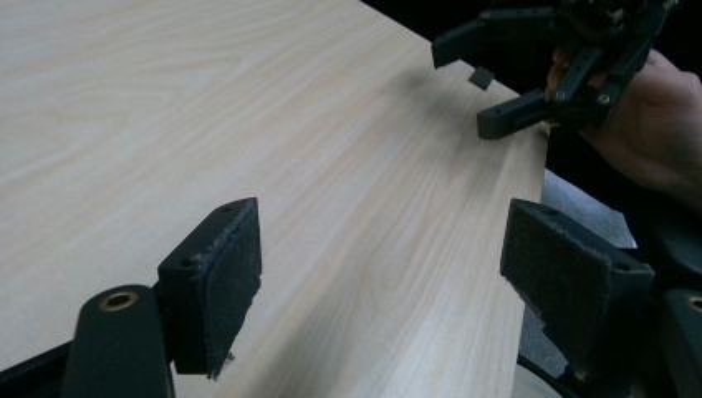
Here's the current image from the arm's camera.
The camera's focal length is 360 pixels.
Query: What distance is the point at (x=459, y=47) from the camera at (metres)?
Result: 0.271
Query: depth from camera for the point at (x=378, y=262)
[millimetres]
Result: 182
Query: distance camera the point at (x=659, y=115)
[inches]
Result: 9.7
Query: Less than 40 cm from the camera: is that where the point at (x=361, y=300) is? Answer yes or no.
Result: Yes.
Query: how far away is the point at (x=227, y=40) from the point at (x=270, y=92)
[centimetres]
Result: 6.4
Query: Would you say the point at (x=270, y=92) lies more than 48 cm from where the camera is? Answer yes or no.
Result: No.
